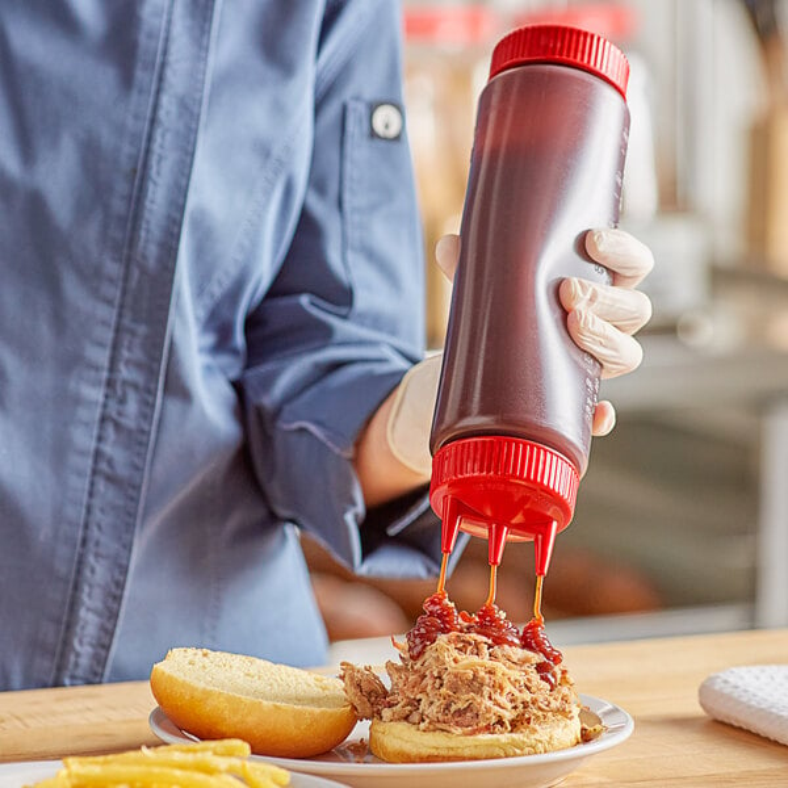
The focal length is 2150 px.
For the pulled pork sandwich, is its width over 10 inches? no
Work out how long the squeeze bottle at (520, 281) is. Use inches. Leave out the unit. 10.7
Would a ruler show the squeeze bottle at (520, 281) as wider than 3.8 inches? no
Would you mind estimating how wide the red bottle cap at (503, 493) is, in inches? Leave out the unit. 2.8
What's the z-distance of the toasted bun at (466, 745) from the camera, in inches? Leave out the unit. 41.1
How long is the toasted bun at (466, 745) physically, in inches? Leave out the unit. 4.0
